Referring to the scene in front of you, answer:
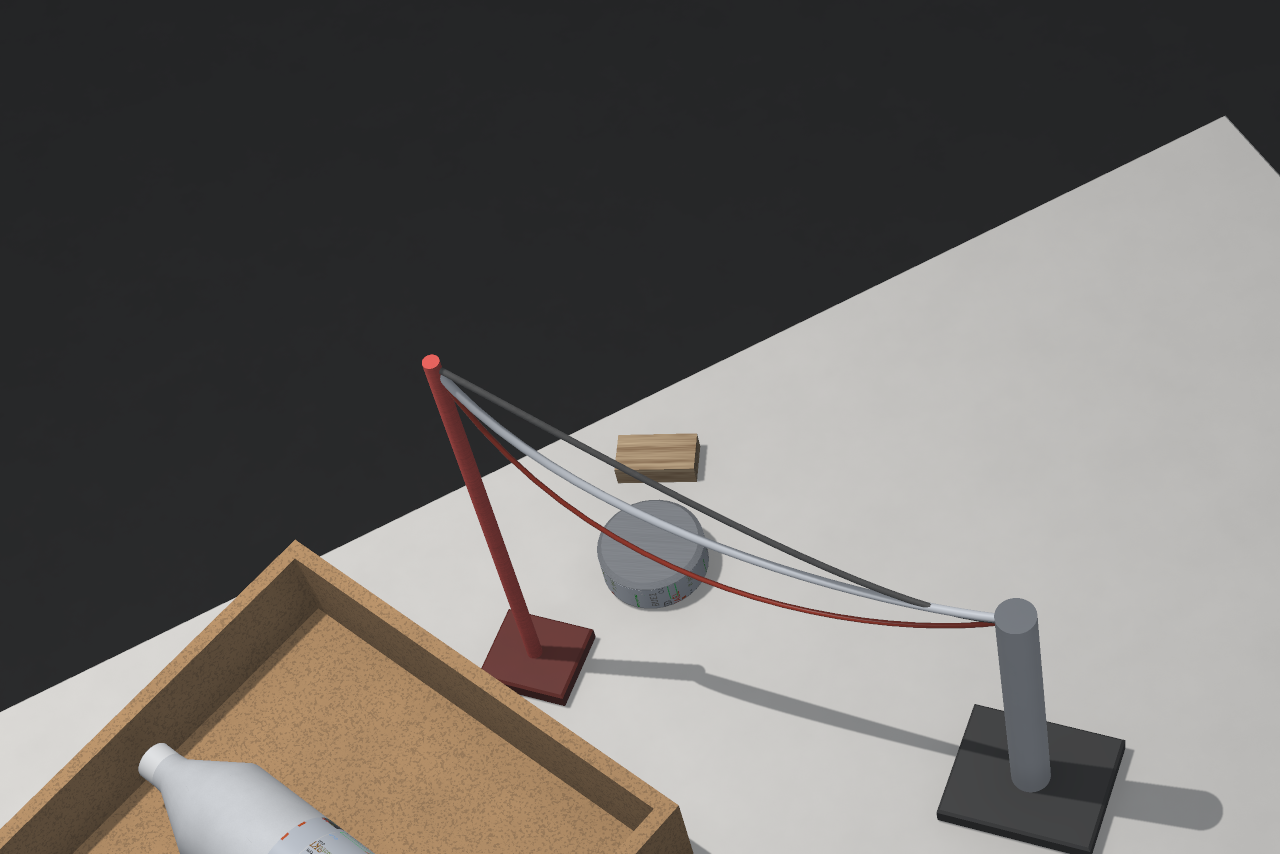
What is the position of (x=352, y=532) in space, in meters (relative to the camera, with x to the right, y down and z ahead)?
(-0.350, 0.129, 3.353)

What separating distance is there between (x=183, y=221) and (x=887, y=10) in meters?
0.99

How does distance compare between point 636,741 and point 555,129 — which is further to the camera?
point 555,129

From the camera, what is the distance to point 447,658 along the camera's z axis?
2067mm

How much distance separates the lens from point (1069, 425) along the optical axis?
86.43 inches

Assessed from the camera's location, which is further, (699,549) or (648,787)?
(699,549)

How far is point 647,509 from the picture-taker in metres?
2.17

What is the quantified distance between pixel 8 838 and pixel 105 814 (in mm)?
96

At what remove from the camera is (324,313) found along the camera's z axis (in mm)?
3572

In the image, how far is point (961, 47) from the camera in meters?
3.67

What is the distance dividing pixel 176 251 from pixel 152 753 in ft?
5.56

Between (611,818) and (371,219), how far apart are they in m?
1.74

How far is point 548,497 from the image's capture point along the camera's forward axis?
7.334ft

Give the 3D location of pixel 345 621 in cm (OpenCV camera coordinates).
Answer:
(-23.3, 15.4, 217.5)

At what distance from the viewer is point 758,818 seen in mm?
2029

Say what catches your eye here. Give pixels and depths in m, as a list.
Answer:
- block (659, 457): 2.219 m

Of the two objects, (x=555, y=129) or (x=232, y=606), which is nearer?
(x=232, y=606)

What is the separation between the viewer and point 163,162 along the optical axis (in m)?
3.78
